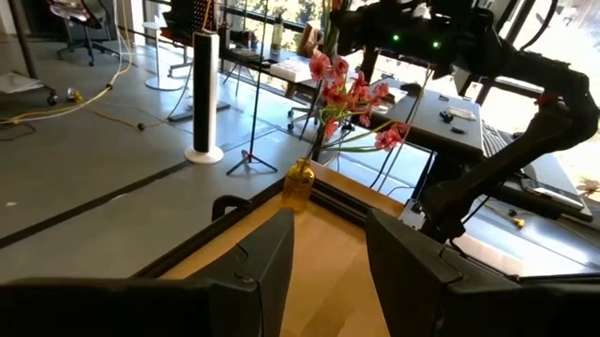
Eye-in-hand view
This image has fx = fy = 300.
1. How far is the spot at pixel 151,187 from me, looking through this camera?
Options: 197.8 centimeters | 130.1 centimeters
197.8 centimeters
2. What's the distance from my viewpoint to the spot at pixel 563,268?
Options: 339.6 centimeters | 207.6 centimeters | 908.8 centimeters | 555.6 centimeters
207.6 centimeters
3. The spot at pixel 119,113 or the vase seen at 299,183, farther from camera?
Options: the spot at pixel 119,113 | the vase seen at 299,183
the spot at pixel 119,113
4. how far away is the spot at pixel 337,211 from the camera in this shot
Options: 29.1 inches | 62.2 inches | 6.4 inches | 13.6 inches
29.1 inches
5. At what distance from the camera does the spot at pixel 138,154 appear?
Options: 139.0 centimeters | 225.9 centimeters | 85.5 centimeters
225.9 centimeters
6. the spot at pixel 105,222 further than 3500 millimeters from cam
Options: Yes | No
No
